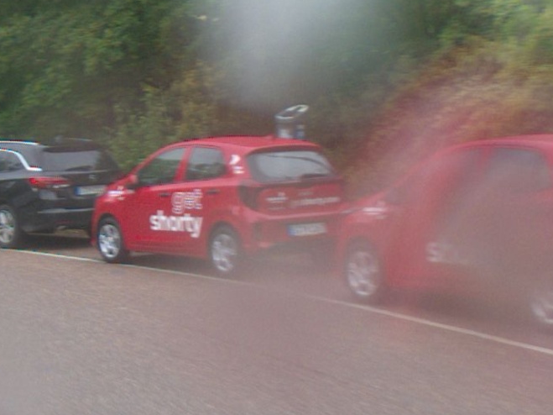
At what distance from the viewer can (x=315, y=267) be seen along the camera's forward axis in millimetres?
15183

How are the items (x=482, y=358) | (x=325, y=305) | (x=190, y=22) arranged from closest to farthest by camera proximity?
(x=482, y=358) → (x=325, y=305) → (x=190, y=22)

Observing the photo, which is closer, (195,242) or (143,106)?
(195,242)

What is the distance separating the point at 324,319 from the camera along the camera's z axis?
38.2ft

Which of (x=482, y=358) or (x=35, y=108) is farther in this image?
(x=35, y=108)

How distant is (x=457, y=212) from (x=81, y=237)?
9.40 m

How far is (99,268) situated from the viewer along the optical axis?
15.9 m

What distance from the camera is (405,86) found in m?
19.3

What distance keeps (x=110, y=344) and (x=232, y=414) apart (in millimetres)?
2738

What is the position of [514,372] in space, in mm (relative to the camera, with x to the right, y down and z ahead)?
(1560, 1028, 9083)

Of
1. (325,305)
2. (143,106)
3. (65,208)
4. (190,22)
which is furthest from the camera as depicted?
(143,106)

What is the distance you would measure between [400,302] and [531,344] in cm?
263

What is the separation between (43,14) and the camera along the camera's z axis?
84.4ft

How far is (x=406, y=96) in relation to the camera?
19.4 meters

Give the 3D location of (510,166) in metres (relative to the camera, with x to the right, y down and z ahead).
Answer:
(1.91, -0.32, 11.26)

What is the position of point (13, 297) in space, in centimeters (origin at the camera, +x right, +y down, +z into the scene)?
(-265, 87, 1351)

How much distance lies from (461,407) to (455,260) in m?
3.84

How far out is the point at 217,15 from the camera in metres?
23.9

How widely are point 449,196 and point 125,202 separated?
19.1ft

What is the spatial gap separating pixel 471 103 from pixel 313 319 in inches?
289

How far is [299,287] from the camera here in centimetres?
1391

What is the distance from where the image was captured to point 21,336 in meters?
11.0

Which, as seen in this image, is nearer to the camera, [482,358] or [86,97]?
[482,358]
